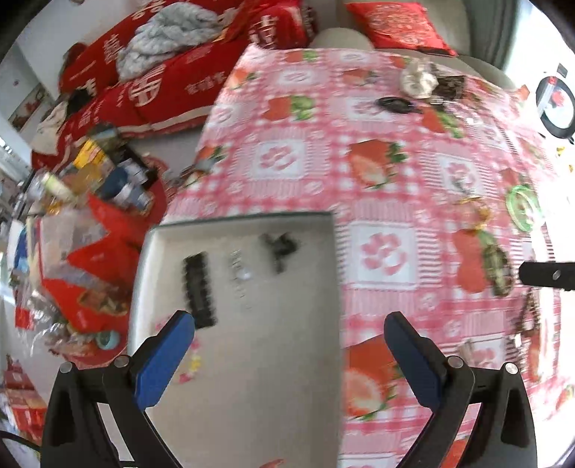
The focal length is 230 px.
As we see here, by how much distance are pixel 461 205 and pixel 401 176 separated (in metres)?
0.09

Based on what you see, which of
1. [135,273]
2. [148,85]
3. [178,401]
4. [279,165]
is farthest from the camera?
[148,85]

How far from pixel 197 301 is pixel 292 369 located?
0.11 meters

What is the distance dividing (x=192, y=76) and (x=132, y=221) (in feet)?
2.84

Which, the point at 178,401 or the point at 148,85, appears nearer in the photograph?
the point at 178,401

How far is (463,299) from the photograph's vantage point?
0.18 metres

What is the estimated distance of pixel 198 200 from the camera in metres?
0.29

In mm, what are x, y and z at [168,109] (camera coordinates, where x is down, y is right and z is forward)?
(-698, -657, 1013)

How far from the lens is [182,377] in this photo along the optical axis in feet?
0.60

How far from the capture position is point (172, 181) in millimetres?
334

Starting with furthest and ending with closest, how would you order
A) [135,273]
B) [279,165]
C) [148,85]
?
[148,85] → [135,273] → [279,165]

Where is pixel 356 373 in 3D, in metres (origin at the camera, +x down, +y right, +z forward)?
(0.126, 0.063, 0.173)

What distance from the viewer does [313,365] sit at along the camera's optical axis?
0.18 m

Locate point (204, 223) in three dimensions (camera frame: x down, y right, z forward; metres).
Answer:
(-0.011, -0.086, 0.228)

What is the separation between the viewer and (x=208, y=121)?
1.174 feet

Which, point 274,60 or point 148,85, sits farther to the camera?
point 148,85

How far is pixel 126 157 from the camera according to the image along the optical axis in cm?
48.1

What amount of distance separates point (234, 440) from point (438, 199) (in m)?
0.35

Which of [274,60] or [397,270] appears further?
[274,60]

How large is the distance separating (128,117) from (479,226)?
162.2 cm

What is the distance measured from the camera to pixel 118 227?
14.30 inches

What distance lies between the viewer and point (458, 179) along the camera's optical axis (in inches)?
9.38

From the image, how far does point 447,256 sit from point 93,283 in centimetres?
64.2
